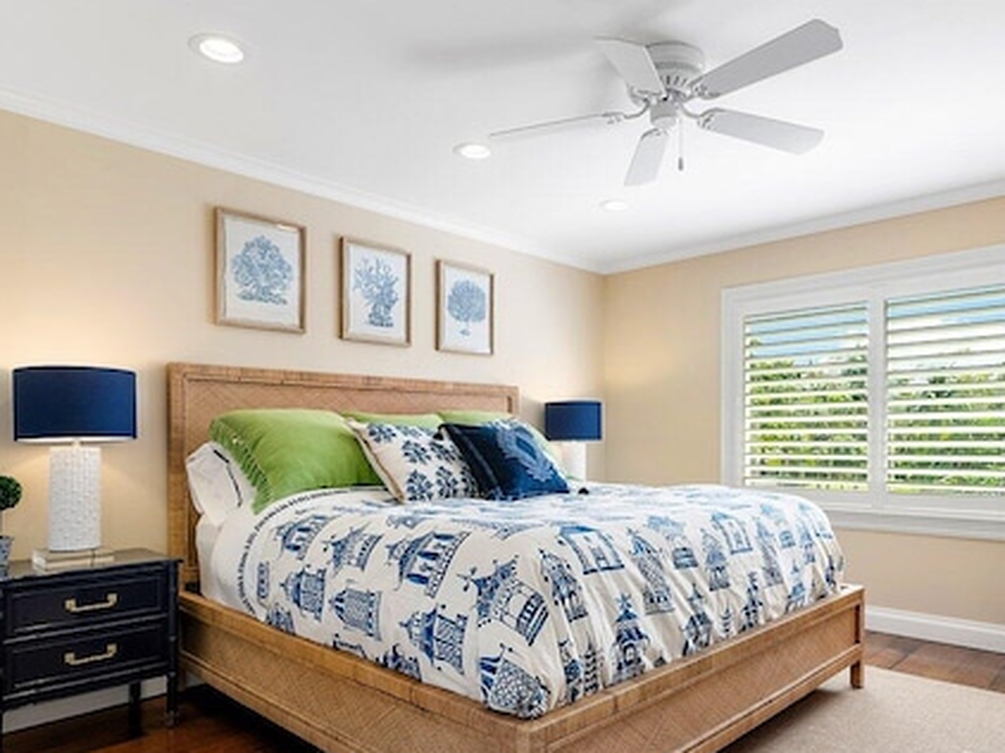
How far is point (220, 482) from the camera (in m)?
3.146
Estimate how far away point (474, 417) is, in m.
3.837
